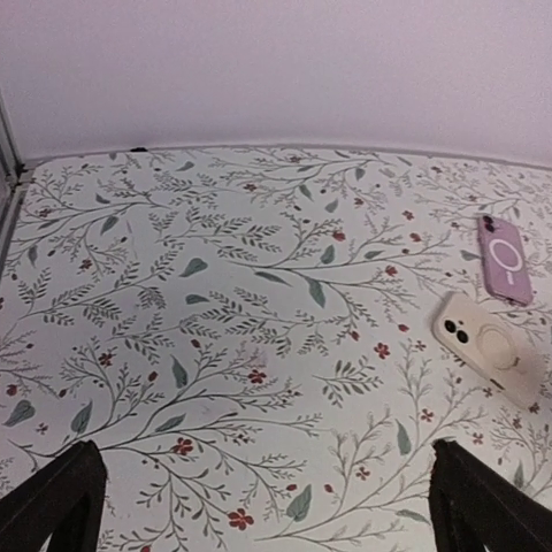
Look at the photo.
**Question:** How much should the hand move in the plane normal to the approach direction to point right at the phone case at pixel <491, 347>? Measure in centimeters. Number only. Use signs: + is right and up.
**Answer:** [+24.6, -14.9]

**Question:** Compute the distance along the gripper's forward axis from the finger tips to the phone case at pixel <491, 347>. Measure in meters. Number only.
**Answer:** 0.238

